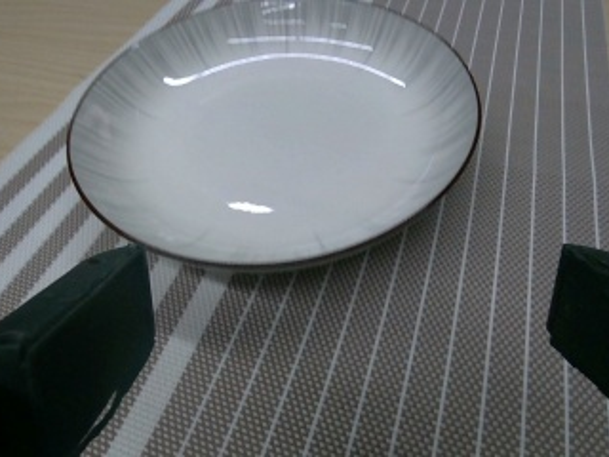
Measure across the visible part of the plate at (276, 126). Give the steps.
Physical size ≈ 17.3 cm
Edge pixels: (69, 134), (476, 134)
Apparent size = 476 − 69 = 407 px
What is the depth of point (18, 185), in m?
0.209
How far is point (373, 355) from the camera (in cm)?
14.8
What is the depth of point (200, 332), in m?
0.157
